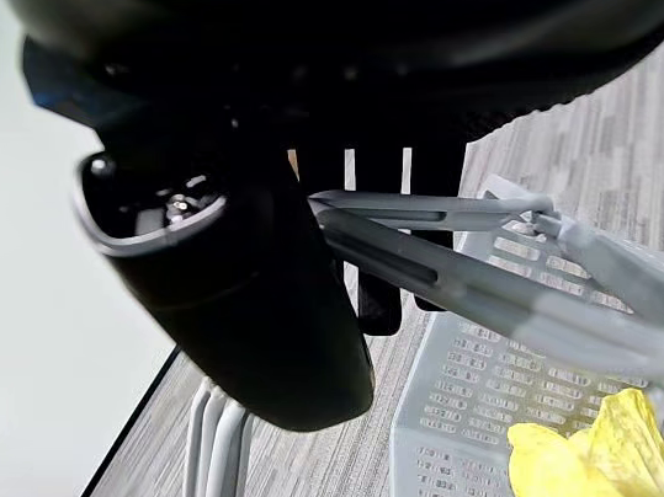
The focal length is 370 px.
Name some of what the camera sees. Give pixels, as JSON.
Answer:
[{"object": "handle bars", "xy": [447, 277]}, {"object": "cabbage", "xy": [595, 473]}]

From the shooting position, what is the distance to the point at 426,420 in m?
0.308

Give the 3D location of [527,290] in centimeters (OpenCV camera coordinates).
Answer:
(4.1, 0.9, 7.5)

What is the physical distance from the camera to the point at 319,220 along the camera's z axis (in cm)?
8.6

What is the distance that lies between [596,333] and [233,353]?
0.228 feet

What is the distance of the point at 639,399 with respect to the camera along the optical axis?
0.259 m

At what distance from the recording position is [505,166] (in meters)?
1.170

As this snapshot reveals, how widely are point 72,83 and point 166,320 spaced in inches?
1.38

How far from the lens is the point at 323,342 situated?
0.226ft

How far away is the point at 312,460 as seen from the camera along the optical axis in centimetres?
104.7

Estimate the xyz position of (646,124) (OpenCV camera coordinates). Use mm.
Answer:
(743, -293, 859)

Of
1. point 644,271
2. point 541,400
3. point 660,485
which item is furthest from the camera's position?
point 541,400

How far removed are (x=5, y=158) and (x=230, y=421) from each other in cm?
244.1

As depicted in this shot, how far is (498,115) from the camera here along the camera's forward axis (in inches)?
2.44

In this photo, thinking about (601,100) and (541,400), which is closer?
(541,400)

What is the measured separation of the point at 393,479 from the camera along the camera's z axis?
287mm

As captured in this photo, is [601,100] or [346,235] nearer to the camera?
[346,235]
